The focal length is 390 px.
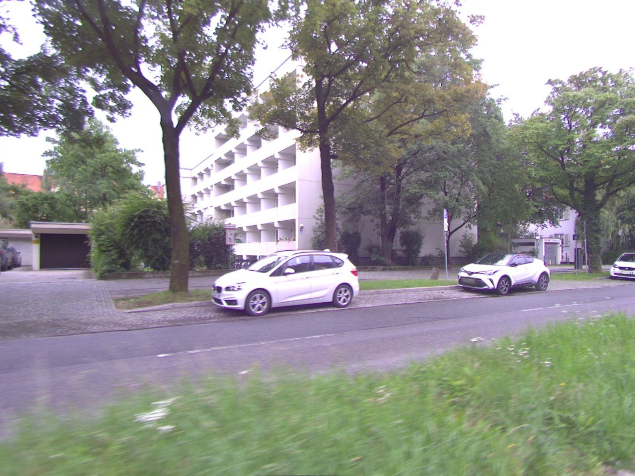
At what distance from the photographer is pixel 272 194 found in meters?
34.2

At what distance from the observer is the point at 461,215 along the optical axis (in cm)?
2916

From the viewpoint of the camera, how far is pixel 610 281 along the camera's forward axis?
768 inches

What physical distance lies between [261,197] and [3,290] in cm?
2282

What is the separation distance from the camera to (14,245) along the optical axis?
3105cm

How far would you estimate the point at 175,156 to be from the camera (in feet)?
40.6

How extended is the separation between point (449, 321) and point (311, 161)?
21471mm

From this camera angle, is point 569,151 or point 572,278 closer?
point 572,278

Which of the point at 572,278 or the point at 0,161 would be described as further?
the point at 0,161

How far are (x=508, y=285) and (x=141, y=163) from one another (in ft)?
149

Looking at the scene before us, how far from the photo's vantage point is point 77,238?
2488 centimetres

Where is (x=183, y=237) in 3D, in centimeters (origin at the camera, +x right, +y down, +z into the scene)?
(-415, -3, 1195)

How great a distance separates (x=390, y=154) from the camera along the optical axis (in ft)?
45.9

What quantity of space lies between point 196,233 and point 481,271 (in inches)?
515

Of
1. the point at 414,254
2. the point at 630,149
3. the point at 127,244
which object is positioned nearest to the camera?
the point at 127,244

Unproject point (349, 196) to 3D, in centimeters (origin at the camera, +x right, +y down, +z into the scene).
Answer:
(200, -249, 2479)

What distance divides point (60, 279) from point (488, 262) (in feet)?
55.2

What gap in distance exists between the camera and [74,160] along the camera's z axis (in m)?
42.3

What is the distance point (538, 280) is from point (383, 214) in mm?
11427

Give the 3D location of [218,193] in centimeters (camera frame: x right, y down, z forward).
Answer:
(-1107, -475, 4324)

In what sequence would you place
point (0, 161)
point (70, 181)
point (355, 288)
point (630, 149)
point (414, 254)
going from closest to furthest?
point (355, 288), point (630, 149), point (414, 254), point (70, 181), point (0, 161)

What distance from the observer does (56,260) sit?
2426 cm

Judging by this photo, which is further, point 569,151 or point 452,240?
point 452,240
